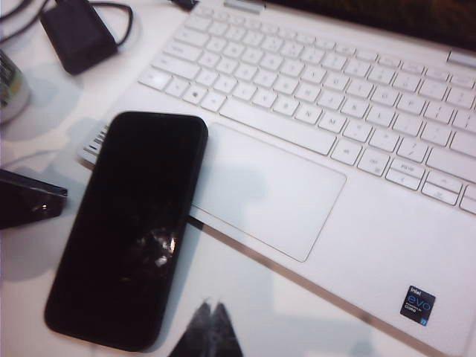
fingertip distance (the black phone at <109, 291>): 15 cm.
